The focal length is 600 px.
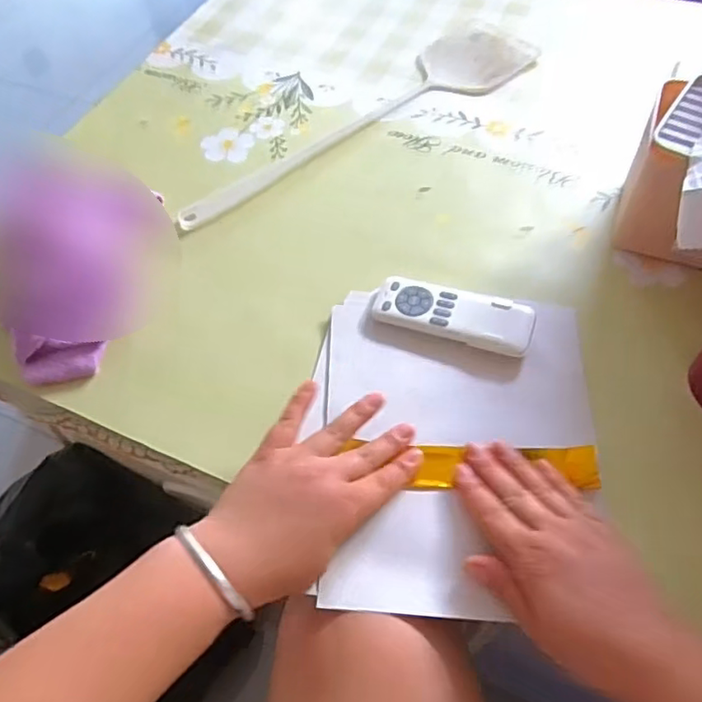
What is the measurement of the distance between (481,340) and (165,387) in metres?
0.255

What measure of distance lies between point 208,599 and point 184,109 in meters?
0.557

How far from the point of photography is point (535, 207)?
1.847 feet

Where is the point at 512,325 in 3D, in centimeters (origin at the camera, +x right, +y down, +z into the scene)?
(12.6, -2.0, 46.8)

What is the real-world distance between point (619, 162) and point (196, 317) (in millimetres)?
427

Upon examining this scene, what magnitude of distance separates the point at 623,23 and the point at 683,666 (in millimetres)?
701

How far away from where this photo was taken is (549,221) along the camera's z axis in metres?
0.549

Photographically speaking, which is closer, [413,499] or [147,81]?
[413,499]

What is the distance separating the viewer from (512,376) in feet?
1.502

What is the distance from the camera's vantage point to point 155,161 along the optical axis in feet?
2.070

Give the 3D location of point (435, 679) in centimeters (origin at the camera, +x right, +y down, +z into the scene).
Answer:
(5.0, 19.4, 35.3)

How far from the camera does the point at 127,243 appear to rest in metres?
0.487

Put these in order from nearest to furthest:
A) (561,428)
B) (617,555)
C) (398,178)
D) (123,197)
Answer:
(617,555), (561,428), (123,197), (398,178)

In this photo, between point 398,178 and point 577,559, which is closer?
point 577,559

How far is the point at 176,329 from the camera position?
19.54 inches

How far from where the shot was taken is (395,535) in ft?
1.308

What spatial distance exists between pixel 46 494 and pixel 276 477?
1.588 ft

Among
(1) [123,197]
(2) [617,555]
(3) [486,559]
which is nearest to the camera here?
(2) [617,555]

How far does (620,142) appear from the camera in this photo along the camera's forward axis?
0.597m

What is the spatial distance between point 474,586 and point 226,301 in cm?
29.4

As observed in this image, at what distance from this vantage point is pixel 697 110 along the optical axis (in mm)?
463

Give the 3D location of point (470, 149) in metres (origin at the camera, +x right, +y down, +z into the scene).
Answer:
(0.122, -0.207, 0.615)

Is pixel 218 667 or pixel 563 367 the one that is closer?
pixel 563 367
